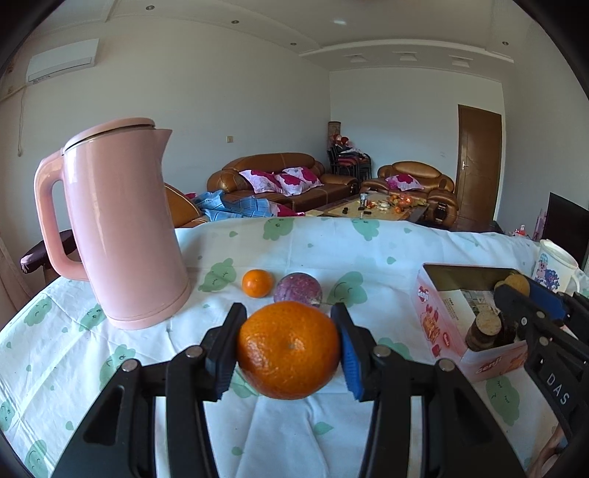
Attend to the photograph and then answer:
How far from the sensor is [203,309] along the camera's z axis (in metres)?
0.251

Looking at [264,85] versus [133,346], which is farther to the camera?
[264,85]

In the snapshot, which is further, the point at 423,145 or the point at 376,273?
the point at 423,145

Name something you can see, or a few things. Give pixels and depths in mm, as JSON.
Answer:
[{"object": "tall pink kettle", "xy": [117, 228], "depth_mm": 183}]

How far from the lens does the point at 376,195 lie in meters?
2.163

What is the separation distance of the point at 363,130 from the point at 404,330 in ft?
14.905

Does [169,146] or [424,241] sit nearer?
[424,241]

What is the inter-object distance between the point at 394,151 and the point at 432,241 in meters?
4.159

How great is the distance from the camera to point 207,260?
32.3 centimetres

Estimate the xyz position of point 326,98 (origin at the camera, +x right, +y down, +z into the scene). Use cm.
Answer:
(78.9, -312.8, 378.8)

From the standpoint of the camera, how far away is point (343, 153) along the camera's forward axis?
3774mm

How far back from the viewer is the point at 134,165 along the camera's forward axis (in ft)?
0.581

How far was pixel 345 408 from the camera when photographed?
0.140 meters

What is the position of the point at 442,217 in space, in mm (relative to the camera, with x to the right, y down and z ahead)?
(2161, -475, 2599)

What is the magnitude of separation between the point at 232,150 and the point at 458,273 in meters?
2.915

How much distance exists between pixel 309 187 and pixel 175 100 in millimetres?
1987

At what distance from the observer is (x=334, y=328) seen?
0.093 metres

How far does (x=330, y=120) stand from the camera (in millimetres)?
4072
